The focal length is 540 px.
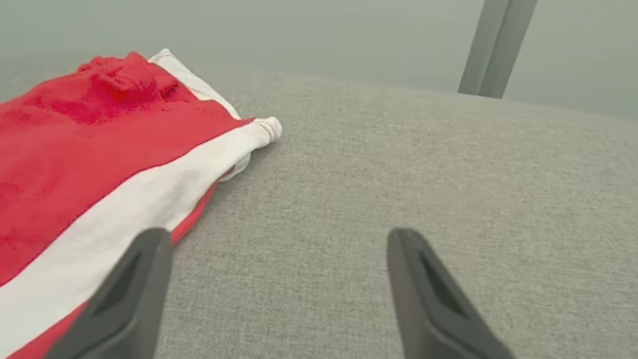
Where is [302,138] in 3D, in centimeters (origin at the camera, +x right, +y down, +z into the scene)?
(-1.1, -2.7, 36.0)

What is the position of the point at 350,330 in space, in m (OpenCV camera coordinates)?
(0.014, 0.064, 0.226)

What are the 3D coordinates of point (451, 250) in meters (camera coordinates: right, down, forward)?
(0.067, 0.036, 0.279)

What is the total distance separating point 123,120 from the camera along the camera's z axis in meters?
0.331

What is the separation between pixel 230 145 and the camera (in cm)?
30.1

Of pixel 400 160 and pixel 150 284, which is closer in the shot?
pixel 150 284

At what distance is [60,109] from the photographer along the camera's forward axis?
32.0 cm

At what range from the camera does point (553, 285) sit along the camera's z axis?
266mm

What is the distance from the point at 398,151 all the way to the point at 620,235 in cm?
13.4

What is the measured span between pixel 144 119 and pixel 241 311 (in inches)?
6.25

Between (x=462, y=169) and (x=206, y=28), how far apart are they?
53.9cm

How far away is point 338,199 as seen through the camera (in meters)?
0.303

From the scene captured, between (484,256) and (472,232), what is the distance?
18 mm

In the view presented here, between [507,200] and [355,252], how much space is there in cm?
10.9

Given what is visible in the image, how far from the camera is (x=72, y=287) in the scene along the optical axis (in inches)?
8.18

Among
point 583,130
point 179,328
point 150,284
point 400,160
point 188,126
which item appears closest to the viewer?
point 150,284

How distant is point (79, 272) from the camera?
0.701 feet

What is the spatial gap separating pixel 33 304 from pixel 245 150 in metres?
0.144

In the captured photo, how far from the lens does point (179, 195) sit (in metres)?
0.259

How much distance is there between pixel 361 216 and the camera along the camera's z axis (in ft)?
0.962

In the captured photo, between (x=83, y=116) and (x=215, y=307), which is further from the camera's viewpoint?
(x=83, y=116)

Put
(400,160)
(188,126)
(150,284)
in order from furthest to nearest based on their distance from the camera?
(400,160) > (188,126) > (150,284)

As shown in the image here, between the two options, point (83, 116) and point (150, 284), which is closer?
point (150, 284)
